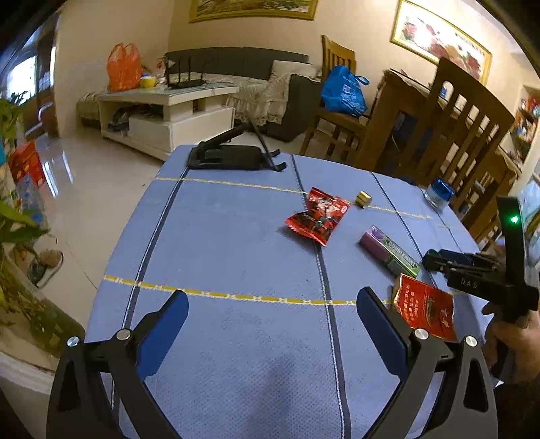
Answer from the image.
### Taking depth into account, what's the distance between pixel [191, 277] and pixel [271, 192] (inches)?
~6.0 inches

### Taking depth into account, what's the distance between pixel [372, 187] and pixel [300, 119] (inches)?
~55.4 inches

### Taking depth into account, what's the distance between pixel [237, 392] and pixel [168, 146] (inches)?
~47.3 inches

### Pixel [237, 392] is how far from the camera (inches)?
~4.4 inches

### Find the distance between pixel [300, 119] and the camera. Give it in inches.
~58.0 inches

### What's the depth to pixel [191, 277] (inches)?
~6.7 inches

